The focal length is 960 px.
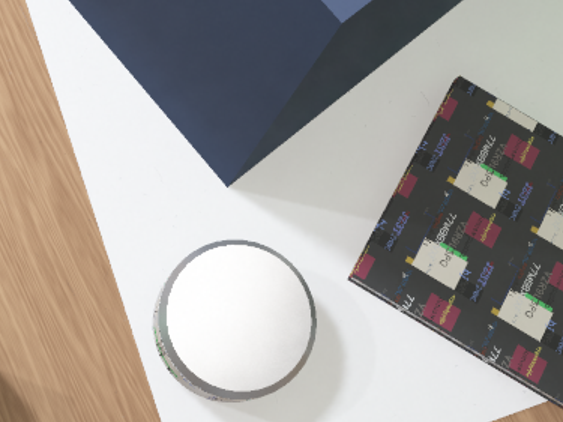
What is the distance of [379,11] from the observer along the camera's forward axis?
395 millimetres

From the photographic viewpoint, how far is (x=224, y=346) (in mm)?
500

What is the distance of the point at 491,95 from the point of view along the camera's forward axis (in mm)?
604

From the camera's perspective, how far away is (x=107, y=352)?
52.0cm

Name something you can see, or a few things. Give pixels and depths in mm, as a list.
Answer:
- can [234,322]: 505 mm

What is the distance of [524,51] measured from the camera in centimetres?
62.8

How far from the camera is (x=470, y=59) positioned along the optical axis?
618 mm

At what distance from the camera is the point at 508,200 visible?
0.59m

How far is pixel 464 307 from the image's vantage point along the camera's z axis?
56.5cm
